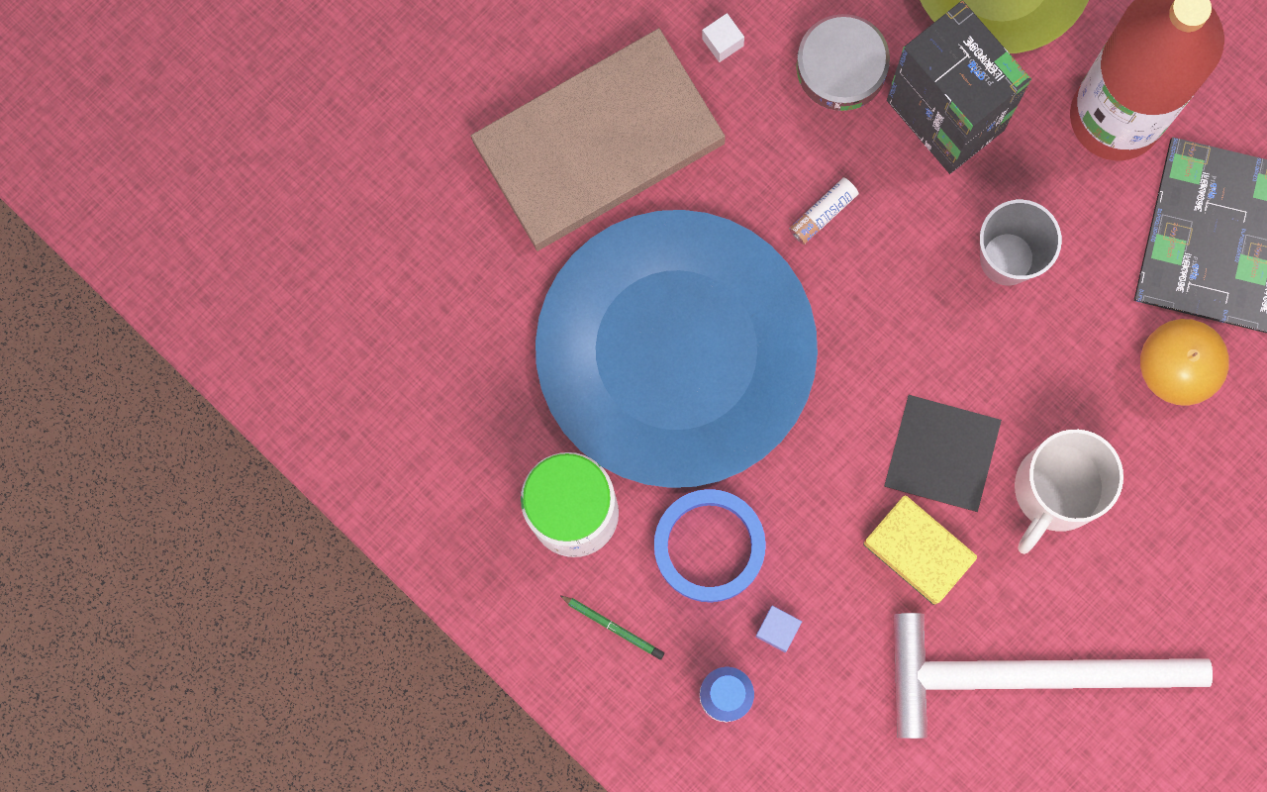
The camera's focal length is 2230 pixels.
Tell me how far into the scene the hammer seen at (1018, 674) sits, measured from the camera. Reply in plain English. 198cm from the camera.
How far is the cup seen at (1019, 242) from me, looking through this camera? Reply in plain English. That's 206cm.
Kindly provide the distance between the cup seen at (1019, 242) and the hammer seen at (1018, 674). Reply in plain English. It comes to 40cm.
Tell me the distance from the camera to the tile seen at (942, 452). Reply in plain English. It's about 204cm away.
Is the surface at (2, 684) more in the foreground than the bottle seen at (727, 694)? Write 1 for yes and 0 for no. 0
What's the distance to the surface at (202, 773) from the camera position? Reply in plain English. About 288cm from the camera.
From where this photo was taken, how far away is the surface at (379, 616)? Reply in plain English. About 291cm.
